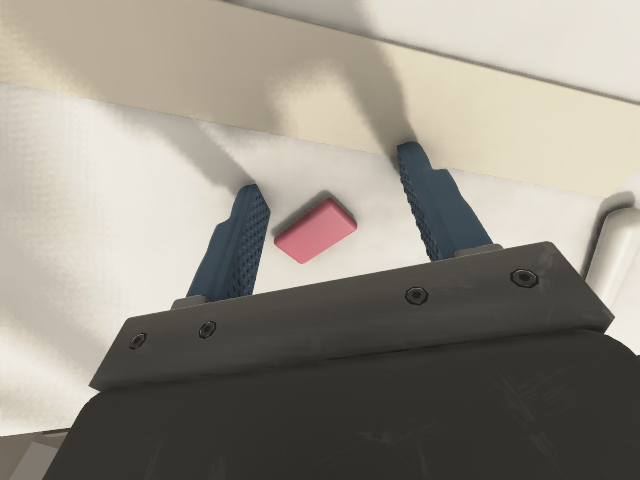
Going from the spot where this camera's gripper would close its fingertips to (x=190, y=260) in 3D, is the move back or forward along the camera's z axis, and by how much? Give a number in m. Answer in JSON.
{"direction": "forward", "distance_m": 0.040}

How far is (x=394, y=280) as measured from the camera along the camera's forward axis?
6.6cm

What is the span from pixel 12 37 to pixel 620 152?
26.3 cm

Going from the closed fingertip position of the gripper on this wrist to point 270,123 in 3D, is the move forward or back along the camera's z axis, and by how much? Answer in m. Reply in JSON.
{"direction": "back", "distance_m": 0.021}

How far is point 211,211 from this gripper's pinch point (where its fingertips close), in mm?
69

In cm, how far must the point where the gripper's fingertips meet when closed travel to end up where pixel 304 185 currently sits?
1.3

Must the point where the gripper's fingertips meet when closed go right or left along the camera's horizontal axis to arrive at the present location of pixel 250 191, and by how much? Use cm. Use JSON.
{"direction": "left", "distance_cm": 3.9}

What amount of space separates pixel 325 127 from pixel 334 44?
0.103 feet

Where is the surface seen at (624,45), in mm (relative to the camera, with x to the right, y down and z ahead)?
(119, -76, 114)

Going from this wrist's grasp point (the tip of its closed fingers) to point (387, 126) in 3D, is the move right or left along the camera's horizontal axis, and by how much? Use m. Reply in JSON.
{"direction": "right", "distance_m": 0.026}

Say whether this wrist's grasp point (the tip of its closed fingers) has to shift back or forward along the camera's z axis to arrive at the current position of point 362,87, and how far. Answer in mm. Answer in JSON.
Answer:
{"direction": "back", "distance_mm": 31}

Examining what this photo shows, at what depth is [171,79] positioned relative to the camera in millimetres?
118

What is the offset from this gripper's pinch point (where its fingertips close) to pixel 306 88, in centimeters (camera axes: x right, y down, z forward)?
(-1.0, -3.2, -3.1)

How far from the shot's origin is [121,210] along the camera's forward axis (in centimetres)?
16.4

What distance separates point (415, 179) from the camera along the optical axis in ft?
0.373

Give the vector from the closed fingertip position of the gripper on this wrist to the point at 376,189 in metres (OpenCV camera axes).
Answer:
(0.026, 0.003, 0.005)

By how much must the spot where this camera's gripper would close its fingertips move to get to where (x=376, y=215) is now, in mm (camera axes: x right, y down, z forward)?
(28, 16, 17)

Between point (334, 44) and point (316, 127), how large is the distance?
0.106 feet

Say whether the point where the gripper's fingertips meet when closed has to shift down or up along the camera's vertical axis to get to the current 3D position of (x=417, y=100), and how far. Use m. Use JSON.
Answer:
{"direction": "up", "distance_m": 0.029}

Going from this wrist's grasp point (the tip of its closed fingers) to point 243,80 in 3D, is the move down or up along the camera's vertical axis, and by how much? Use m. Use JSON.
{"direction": "up", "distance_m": 0.034}
